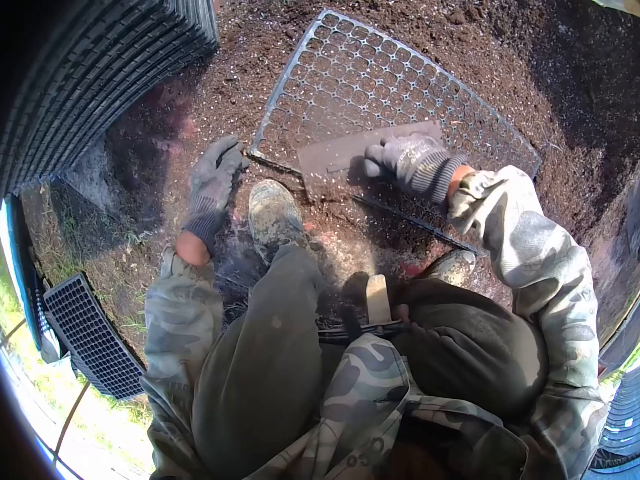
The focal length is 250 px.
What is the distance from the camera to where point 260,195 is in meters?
0.398

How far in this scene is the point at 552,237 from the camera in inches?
6.54

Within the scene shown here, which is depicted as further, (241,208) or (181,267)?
(241,208)

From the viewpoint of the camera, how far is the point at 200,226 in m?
0.286

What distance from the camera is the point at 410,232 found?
1.472 ft

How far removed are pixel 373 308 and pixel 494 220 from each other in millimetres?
257

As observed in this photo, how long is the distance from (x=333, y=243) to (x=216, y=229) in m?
0.240

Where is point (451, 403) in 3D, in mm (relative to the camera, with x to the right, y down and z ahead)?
(94, 126, 136)

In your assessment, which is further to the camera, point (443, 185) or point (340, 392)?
point (443, 185)

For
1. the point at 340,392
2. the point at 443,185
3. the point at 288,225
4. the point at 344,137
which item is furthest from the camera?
the point at 288,225

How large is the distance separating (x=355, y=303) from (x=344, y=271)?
0.282ft

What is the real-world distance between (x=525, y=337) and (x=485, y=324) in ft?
0.155

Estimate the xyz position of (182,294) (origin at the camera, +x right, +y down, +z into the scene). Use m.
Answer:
(-0.176, 0.066, 0.272)

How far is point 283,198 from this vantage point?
15.95 inches

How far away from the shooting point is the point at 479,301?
242 millimetres

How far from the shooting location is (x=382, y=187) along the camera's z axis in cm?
38.8

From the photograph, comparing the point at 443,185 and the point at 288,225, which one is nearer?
the point at 443,185

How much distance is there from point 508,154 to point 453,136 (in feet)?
0.447

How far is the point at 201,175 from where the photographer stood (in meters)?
0.291

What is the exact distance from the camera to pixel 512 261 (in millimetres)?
201

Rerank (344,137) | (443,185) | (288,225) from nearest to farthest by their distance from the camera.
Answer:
(443,185) < (344,137) < (288,225)

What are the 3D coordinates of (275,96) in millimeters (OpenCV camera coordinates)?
(-76, -217, 326)

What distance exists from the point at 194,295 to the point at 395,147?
1.057ft
